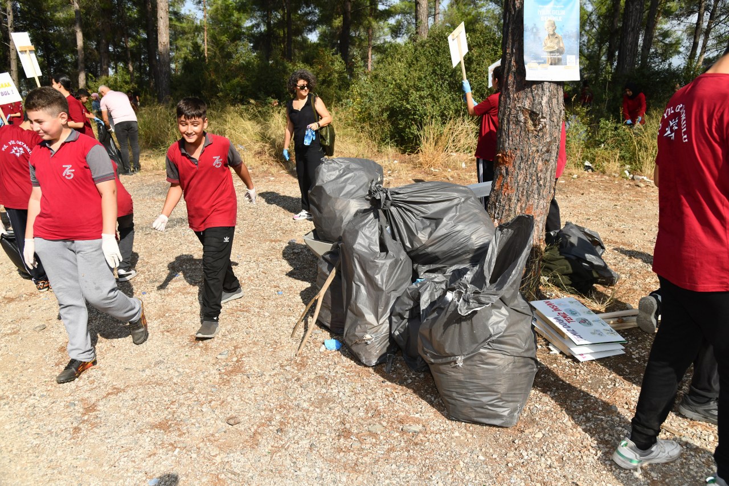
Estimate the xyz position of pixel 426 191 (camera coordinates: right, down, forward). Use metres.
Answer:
(0.40, -0.33, 3.22)

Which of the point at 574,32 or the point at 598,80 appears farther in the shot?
the point at 598,80

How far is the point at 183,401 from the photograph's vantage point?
2.77 metres

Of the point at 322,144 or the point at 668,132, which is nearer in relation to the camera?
the point at 668,132

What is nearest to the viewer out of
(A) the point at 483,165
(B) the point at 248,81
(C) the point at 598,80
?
(A) the point at 483,165

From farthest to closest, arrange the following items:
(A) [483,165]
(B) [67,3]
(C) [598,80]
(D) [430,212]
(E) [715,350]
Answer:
(B) [67,3], (C) [598,80], (A) [483,165], (D) [430,212], (E) [715,350]

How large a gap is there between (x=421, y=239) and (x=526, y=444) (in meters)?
1.31

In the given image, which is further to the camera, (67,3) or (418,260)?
(67,3)

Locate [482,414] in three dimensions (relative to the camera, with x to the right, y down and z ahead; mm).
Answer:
(589, 854, 2484)

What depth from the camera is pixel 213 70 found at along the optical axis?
15789mm

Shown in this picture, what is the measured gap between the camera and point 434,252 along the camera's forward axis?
3172 mm

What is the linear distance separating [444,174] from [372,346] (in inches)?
201

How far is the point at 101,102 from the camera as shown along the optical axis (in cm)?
823

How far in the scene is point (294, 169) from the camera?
28.2ft

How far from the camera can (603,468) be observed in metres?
2.21

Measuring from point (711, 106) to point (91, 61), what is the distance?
3844 cm

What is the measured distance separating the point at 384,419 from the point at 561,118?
7.95 feet

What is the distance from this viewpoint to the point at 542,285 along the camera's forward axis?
387 centimetres

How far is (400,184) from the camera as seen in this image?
7145 mm

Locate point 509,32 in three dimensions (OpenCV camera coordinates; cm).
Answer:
(103, -149, 354)

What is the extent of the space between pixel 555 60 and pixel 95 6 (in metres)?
28.7

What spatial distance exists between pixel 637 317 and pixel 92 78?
2812 cm

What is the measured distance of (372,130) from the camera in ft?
31.5
